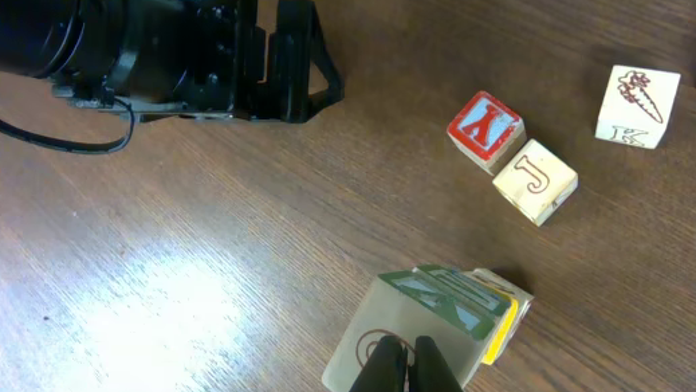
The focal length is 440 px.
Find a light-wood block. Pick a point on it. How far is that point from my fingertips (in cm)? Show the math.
Where the fingertips would meet: at (404, 359), depth ≈ 9.5 cm
Light-wood block: at (535, 181), depth ≈ 21.7 cm
Forward = object depth - fingertip depth = 21.7 - 9.5 = 12.2 cm
Right of the fingertips ≈ 6.5 cm
Down from the fingertips ≈ -4.3 cm
Distance = sqrt(forward^2 + right^2 + down^2) = sqrt(12.2^2 + 6.5^2 + (-4.3)^2) = 14.5 cm
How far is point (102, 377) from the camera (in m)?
0.324
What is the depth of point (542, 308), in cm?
23.3
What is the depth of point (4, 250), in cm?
39.0
